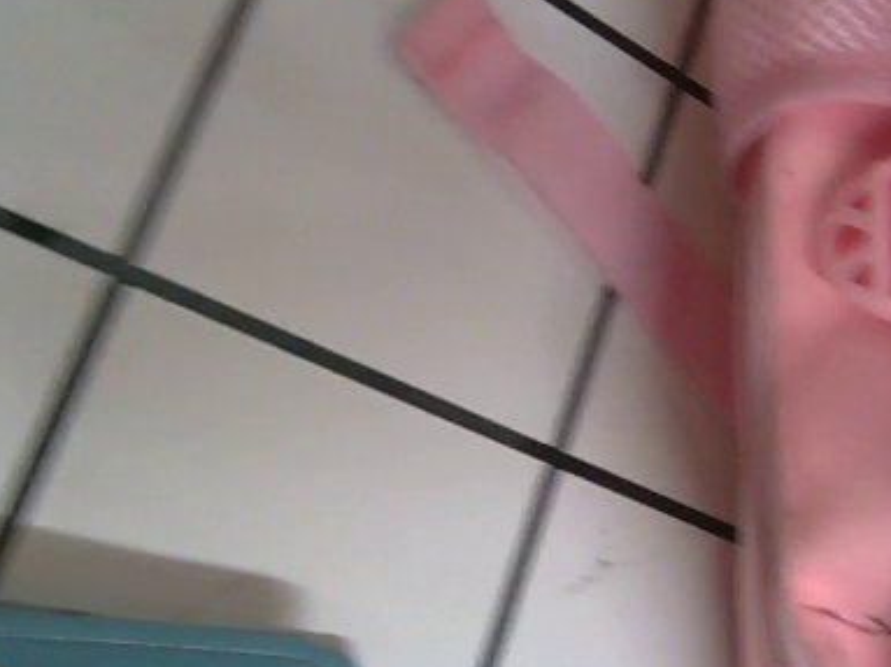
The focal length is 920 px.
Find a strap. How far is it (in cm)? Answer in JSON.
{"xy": [454, 45], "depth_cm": 20.2}
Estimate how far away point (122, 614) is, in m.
0.168
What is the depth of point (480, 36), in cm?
20.5
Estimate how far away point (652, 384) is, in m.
0.218
